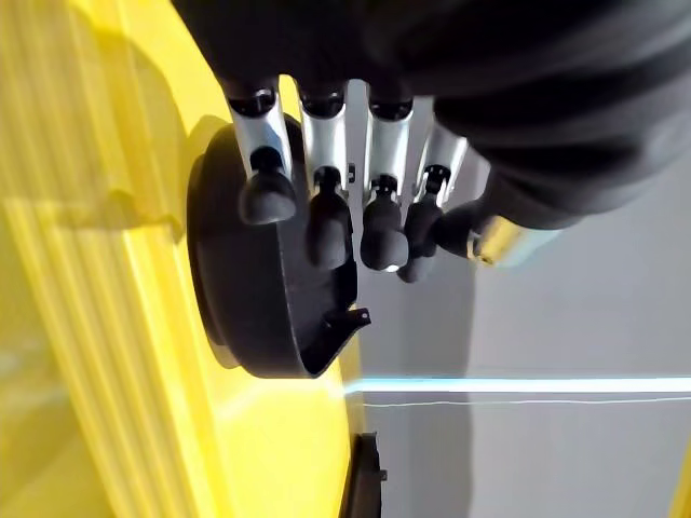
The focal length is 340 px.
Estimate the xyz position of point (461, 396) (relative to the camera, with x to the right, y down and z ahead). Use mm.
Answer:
(298, 323, 918)

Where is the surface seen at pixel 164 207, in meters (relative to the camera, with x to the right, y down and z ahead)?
(-0.078, -0.030, 0.141)

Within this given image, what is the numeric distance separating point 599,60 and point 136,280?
0.477 feet

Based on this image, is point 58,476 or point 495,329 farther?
point 495,329

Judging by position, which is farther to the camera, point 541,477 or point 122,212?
point 541,477

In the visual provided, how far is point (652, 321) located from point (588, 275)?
0.182 meters

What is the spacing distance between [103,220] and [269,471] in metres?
0.188

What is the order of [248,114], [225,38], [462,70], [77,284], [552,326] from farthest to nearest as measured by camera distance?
[552,326]
[77,284]
[248,114]
[225,38]
[462,70]

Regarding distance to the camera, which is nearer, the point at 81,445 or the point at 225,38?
the point at 225,38

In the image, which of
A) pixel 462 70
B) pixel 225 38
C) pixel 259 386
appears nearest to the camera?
pixel 462 70

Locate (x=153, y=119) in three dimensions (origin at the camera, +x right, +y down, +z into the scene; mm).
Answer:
(-80, -64, 137)

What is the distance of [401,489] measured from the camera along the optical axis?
40.84 inches

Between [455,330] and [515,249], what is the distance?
82.6 cm

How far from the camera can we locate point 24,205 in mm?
127

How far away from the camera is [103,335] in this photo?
0.137m

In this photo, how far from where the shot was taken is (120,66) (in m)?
0.121

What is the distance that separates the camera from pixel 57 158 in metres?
0.120

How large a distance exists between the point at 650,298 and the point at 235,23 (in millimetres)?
997

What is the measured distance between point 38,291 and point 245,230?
0.277 feet

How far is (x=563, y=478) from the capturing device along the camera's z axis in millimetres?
919

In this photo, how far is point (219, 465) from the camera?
17.5cm

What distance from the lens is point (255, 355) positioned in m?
0.173

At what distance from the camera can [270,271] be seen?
155 mm
